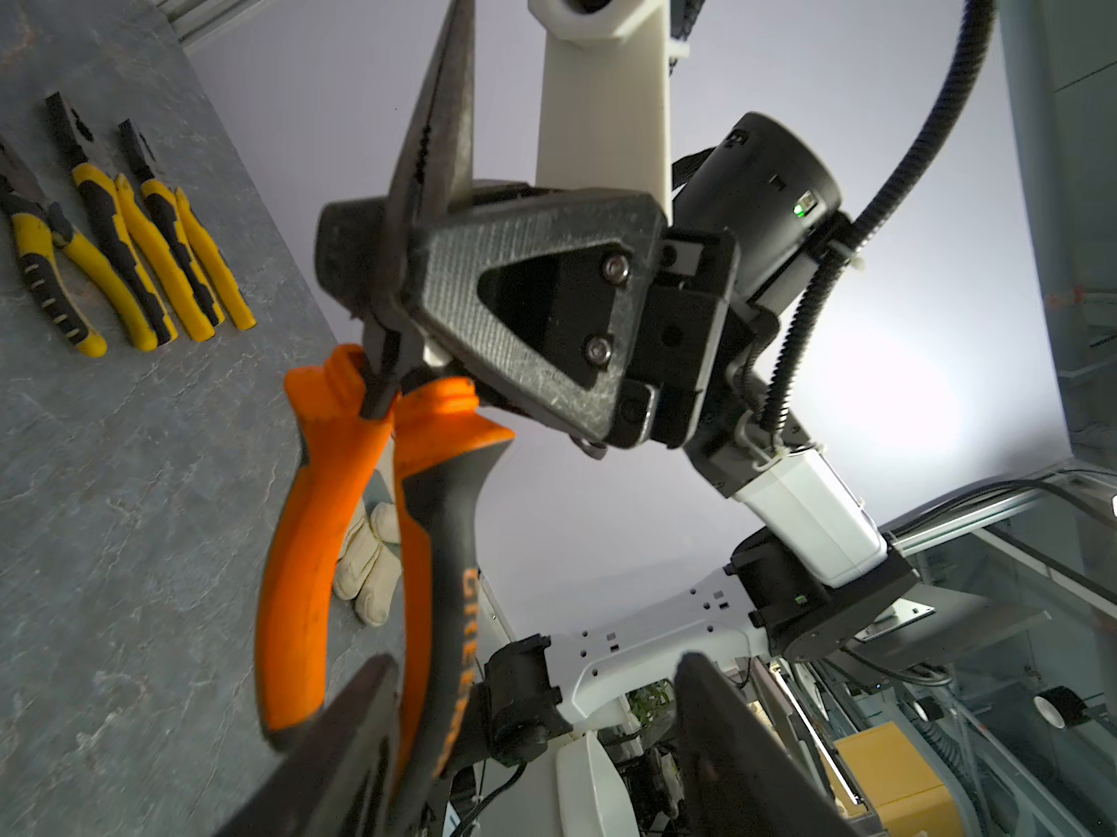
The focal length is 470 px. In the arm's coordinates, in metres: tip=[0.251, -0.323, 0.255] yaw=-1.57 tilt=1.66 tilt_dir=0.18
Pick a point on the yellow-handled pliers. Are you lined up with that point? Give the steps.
Yellow-handled pliers: at (40, 222)
Spot straight below the gripper: left of the image
Offset right in the image ~ -0.228 m, ignoring height (the point only appears right of the landing spot because of the viewpoint)
Offset up in the image ~ 0.224 m
Image right, in the arm's axes = (cos(yaw), sin(yaw)) = (cos(-1.57), sin(-1.57)) = (0.001, -1.000)
Image up, in the arm's axes = (-sin(yaw), cos(yaw)) = (1.000, 0.001)
Move = offset right * image right + offset up * image up = -0.228 * (0.001, -1.000) + 0.224 * (1.000, 0.001) = (0.224, 0.228) m
New position = tip + move = (0.251, -0.323) + (0.224, 0.228) = (0.475, -0.095) m
Length of the move = sqrt(0.224**2 + 0.228**2) = 0.320 m
Lined up (within 0.02 m)? 0.320 >= 0.02, so no
